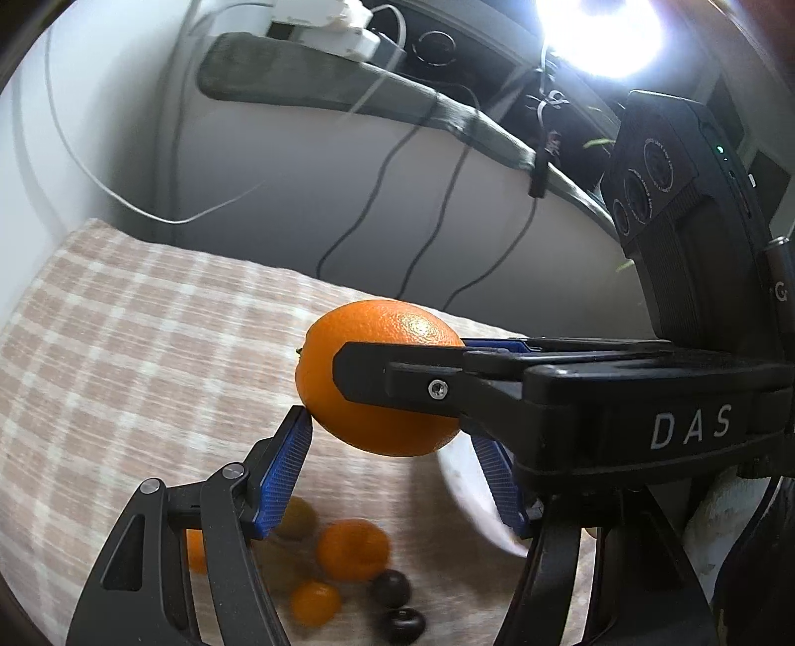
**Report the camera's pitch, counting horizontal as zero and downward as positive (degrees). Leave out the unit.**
41

